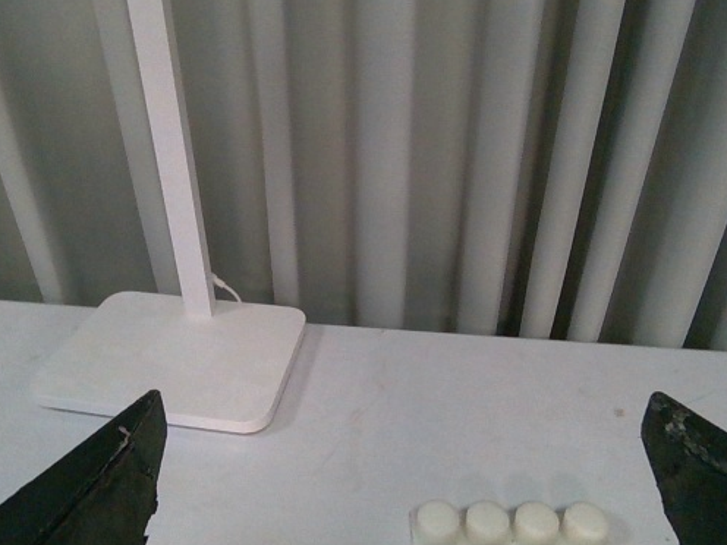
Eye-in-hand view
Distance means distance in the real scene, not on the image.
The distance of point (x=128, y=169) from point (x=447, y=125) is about 33.8cm.
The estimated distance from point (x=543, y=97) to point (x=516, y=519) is 35.7cm.
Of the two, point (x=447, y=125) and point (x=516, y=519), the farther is point (x=447, y=125).
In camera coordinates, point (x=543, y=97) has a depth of 53.1cm.
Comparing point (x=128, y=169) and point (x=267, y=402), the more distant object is point (x=128, y=169).
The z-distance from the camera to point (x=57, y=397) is 47.9cm.
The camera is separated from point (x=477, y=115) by 53.6cm.
